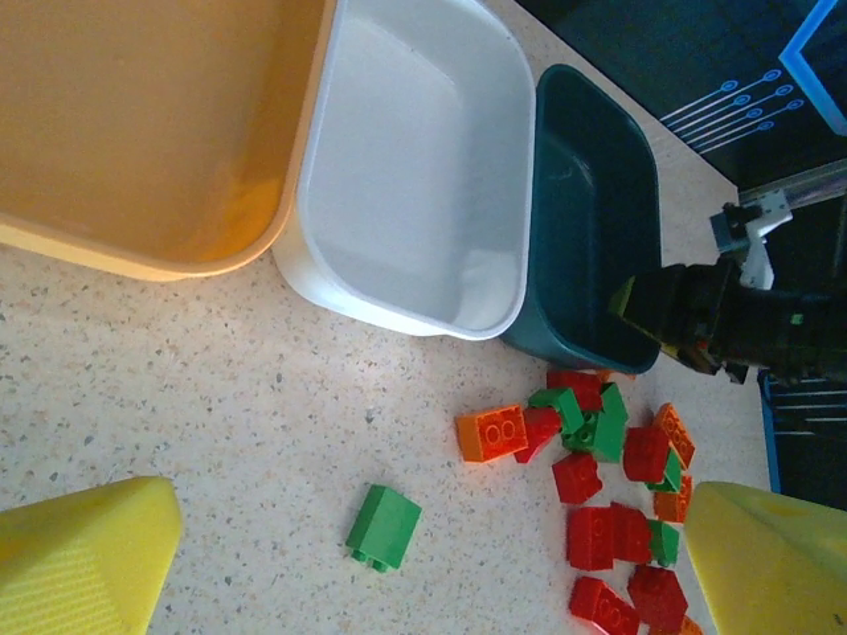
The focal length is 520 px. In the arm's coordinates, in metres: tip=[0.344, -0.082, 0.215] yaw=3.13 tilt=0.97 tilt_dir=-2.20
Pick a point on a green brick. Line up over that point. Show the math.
Green brick: at (380, 535)
Spot straight below the gripper: (159, 471)
Offset right in the image ≈ 0.119 m
Offset up in the image ≈ -0.036 m
Image right, in the arm's axes = (cos(yaw), sin(yaw)) = (cos(3.13), sin(3.13)) = (-1.000, 0.012)
Image up, in the arm's axes = (-sin(yaw), cos(yaw)) = (-0.012, -1.000)
Move = offset right * image right + offset up * image up = 0.119 * (-1.000, 0.012) + (-0.036) * (-0.012, -1.000) = (-0.119, 0.037) m
Target = tip + move = (0.344, -0.082) + (-0.119, 0.037) = (0.225, -0.045) m
Length of the move = sqrt((-0.119)^2 + 0.037^2) = 0.125 m
Lined up before the move (within 0.02 m)? 0.125 >= 0.02, so no
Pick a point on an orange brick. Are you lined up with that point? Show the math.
Orange brick: at (492, 435)
Spot straight below the gripper: (159, 471)
Offset right in the image ≈ 0.209 m
Offset up in the image ≈ 0.023 m
Image right, in the arm's axes = (cos(yaw), sin(yaw)) = (cos(3.13), sin(3.13)) = (-1.000, 0.012)
Image up, in the arm's axes = (-sin(yaw), cos(yaw)) = (-0.012, -1.000)
Move = offset right * image right + offset up * image up = 0.209 * (-1.000, 0.012) + 0.023 * (-0.012, -1.000) = (-0.209, -0.020) m
Target = tip + move = (0.344, -0.082) + (-0.209, -0.020) = (0.135, -0.102) m
Length of the move = sqrt((-0.209)^2 + (-0.020)^2) = 0.210 m
Lined up (within 0.02 m)? 0.210 >= 0.02, so no
